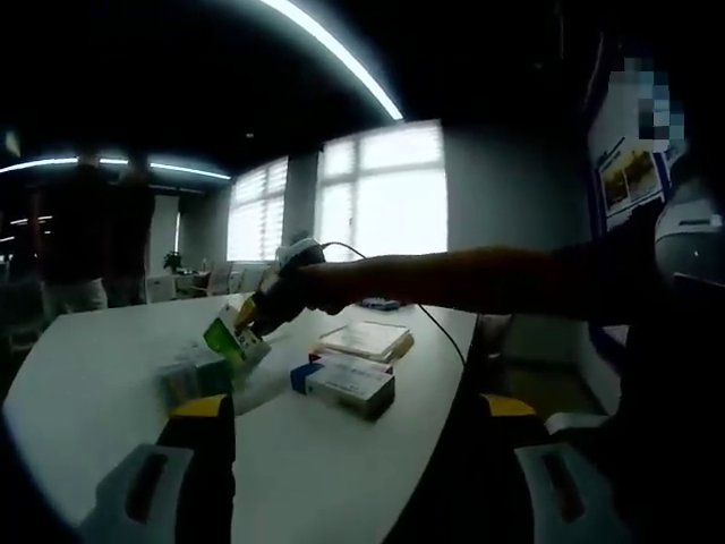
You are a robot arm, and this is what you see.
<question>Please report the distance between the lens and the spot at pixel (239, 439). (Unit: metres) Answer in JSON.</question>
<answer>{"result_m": 0.20}</answer>
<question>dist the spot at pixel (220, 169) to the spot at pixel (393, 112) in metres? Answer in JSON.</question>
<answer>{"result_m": 4.16}</answer>
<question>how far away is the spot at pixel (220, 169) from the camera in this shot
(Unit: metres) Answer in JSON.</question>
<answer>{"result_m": 4.24}</answer>
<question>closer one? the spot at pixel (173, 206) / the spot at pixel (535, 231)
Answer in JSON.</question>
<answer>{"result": "spot at pixel (535, 231)"}</answer>
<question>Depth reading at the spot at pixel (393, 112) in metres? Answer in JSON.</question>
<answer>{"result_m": 2.08}</answer>
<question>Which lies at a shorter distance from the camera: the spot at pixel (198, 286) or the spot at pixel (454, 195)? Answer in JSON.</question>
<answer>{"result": "spot at pixel (454, 195)"}</answer>
